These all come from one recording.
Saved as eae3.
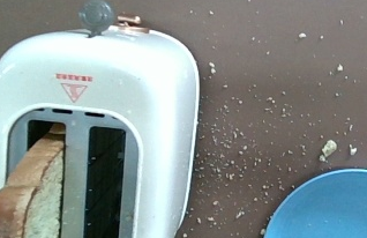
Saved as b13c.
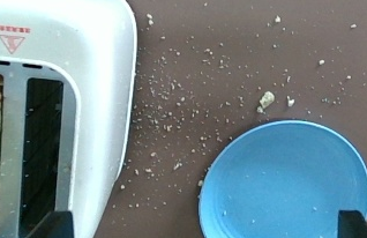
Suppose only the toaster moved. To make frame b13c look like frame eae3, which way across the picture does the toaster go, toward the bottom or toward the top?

toward the bottom

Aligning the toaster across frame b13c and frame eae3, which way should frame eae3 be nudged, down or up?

up

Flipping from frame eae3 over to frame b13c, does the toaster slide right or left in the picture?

left

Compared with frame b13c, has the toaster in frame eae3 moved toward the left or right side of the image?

right

